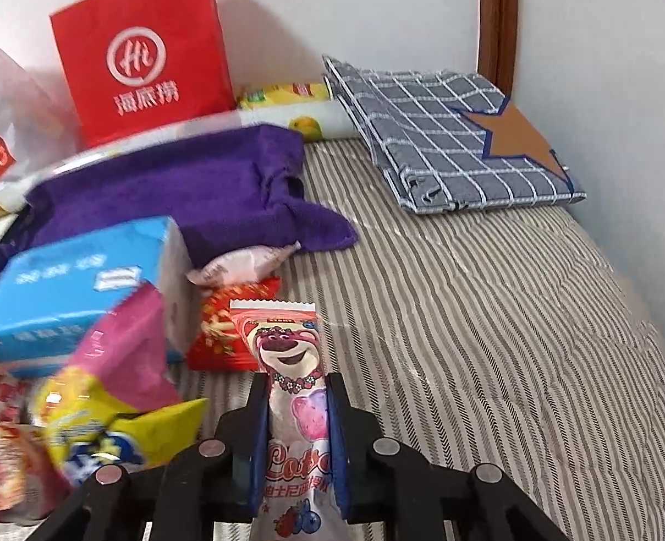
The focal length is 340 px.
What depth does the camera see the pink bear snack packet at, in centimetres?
Roughly 9.9 cm
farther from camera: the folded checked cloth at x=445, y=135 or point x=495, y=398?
The folded checked cloth at x=445, y=135
